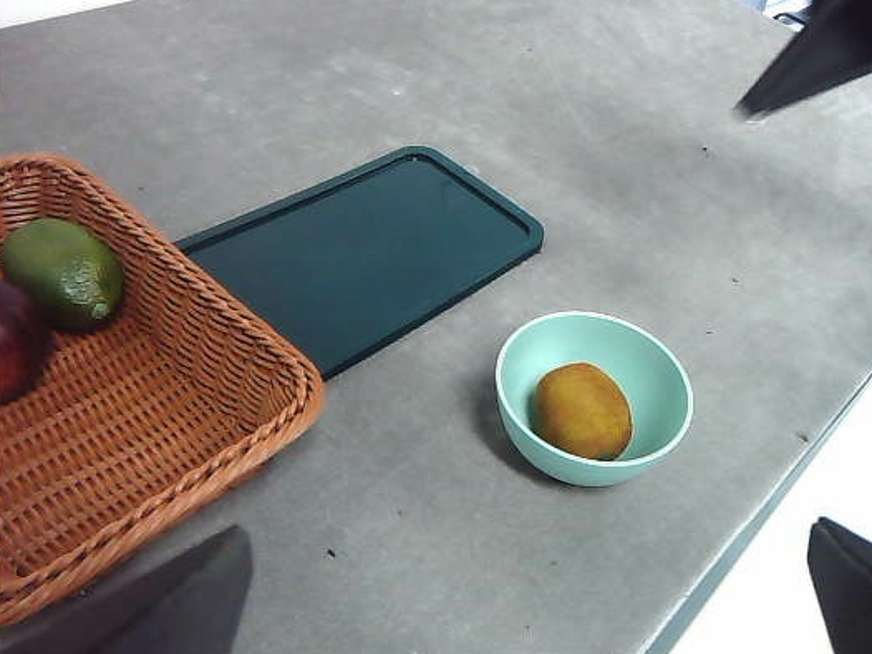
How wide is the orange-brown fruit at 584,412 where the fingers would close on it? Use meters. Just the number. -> 0.059
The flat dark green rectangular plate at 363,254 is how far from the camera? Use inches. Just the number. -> 22.5
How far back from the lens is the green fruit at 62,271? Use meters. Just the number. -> 0.434
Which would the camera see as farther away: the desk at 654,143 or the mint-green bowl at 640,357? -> desk
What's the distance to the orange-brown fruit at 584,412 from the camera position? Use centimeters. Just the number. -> 44.7
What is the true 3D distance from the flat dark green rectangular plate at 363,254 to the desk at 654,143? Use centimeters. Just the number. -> 34.0
